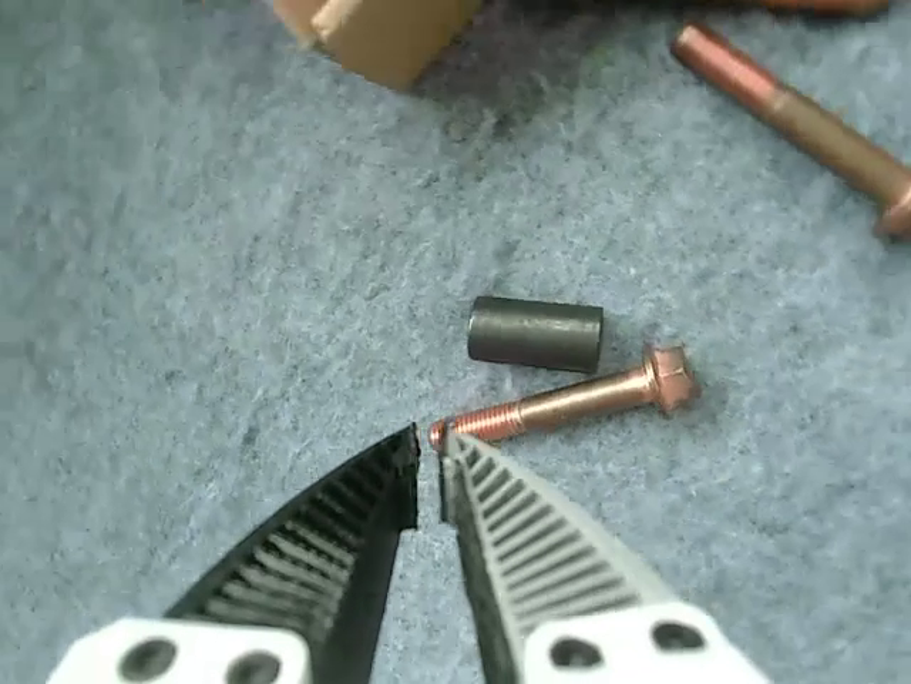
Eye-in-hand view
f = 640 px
approx. length of the dark grey metal sleeve at (510,331):
3.4 centimeters
camera range to the bolt at (814,128):
14.6 centimeters
d(the dark grey metal sleeve at (510,331), the bolt at (814,128)):
8.4 centimeters
